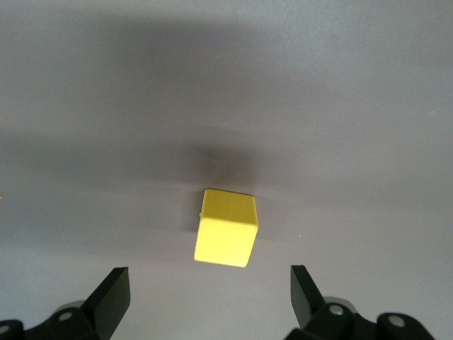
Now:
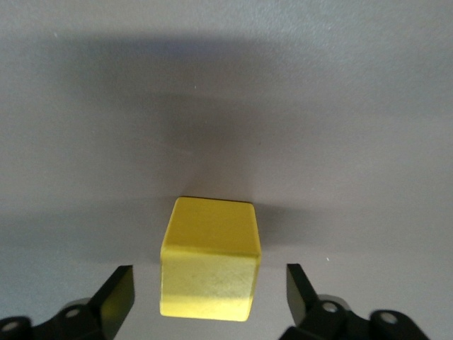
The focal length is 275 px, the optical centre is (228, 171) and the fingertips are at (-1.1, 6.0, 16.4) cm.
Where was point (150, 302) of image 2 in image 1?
[185, 254]
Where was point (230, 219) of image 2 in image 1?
[239, 205]
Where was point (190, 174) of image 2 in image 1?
[215, 174]
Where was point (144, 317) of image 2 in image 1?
[180, 264]
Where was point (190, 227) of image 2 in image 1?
[215, 208]
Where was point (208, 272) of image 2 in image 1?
[226, 235]
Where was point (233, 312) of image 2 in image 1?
[239, 260]
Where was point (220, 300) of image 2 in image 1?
[231, 252]
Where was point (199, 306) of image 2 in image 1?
[218, 255]
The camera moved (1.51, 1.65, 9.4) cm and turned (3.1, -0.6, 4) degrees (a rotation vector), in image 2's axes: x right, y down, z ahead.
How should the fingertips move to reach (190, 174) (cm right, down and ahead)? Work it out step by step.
Same point in image 1: (215, 174)
Lens distortion: small
Without the rotation = (215, 174) rotated by (-3.1, 0.6, -4) degrees = (219, 190)
Disparity in x = 219 − 190 = 29 px
Pixels from centre = 219 − 228 = -9 px
Depth = (focal length × move right − pixels from centre × move ahead) / disparity = (275 × 1.51 − (-9) × 9.4) / 29 = (415.25 − (-84.6)) / 29 = 499.85 / 29 = 17.2 cm
Right of the camera = (x − centre x) × depth / focal length = (190 − 228) × 17.2 / 275 = -2.4 cm
Down from the camera = (y − centre y) × depth / focal length = (174 − 171) × 17.2 / 275 = 0.2 cm
Offset = (right, down, depth) − fingertips = (-2.4, 0.2, 17.2) − (-1.1, 6.0, 16.4) = (-1.3, -5.8, 0.8) cm
Between the fingers? no
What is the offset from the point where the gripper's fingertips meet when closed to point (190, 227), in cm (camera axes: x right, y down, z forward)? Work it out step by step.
Same point in image 1: (215, 208)
Lens distortion: small
Without the rotation = (215, 208) rotated by (-3.1, 0.6, -4) degrees = (221, 224)
Disparity in x = 221 − 190 = 31 px
Pixels from centre = 221 − 228 = -7 px
Depth = (focal length × move right − pixels from centre × move ahead) / disparity = (275 × 1.51 − (-7) × 9.4) / 31 = (415.25 − (-65.8)) / 31 = 481.05 / 31 = 15.5 cm
Right of the camera = (x − centre x) × depth / focal length = (190 − 228) × 15.5 / 275 = -2.1 cm
Down from the camera = (y − centre y) × depth / focal length = (227 − 171) × 15.5 / 275 = 3.2 cm
Offset = (right, down, depth) − fingertips = (-2.1, 3.2, 15.5) − (-1.1, 6.0, 16.4) = (-1.0, -2.8, -0.9) cm
Between the fingers? no
